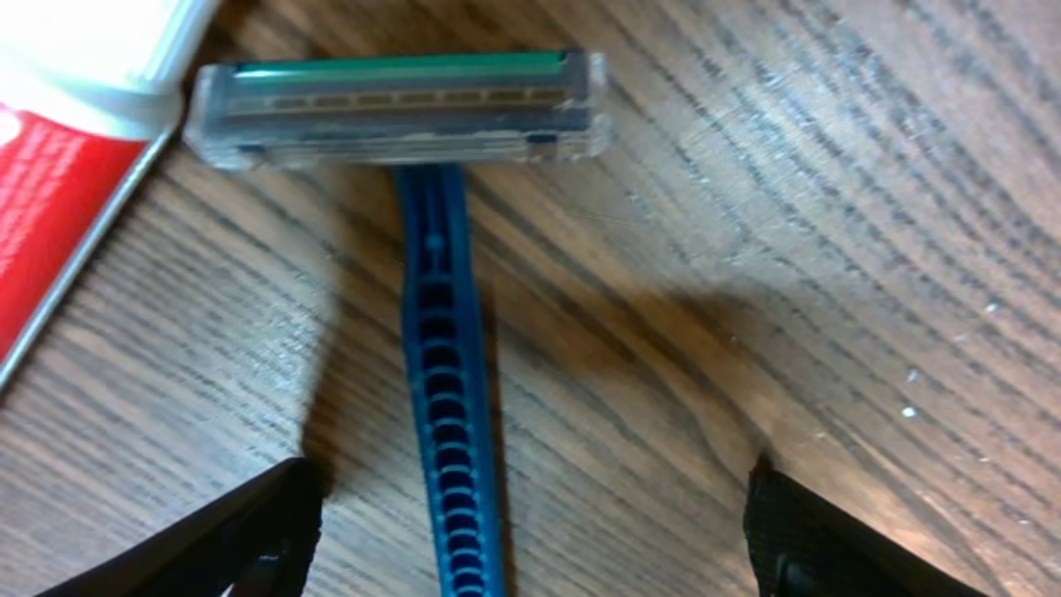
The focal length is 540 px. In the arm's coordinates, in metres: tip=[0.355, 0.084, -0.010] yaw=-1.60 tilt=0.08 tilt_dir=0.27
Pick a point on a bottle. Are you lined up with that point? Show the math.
Bottle: at (93, 55)
Spot straight below the gripper: (526, 487)
Error right in the picture ≈ -0.044 m
Error up in the picture ≈ 0.069 m
Picture right, in the arm's axes = (cos(yaw), sin(yaw)) = (cos(-1.60), sin(-1.60)) = (-0.029, -1.000)
Picture up, in the arm's axes = (-sin(yaw), cos(yaw)) = (1.000, -0.029)
Move = error right × picture right + error up × picture up = -0.044 × (-0.029, -1.000) + 0.069 × (1.000, -0.029) = (0.070, 0.042) m
Target = tip + move = (0.355, 0.084) + (0.070, 0.042) = (0.425, 0.126) m
Length of the move = √(0.070² + 0.042²) = 0.082 m
Lined up (within 0.02 m)? 0.082 ≥ 0.02, so no
